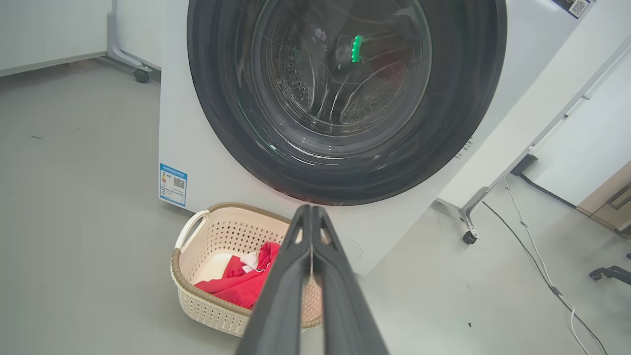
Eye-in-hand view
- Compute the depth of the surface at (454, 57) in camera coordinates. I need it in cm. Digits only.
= 33.2
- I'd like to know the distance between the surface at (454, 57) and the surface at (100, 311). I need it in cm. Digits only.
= 65.6
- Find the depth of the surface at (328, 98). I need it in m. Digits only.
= 0.452
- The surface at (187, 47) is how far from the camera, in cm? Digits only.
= 38.5
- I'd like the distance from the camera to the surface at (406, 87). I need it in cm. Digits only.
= 39.6
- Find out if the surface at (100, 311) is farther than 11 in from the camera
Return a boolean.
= True
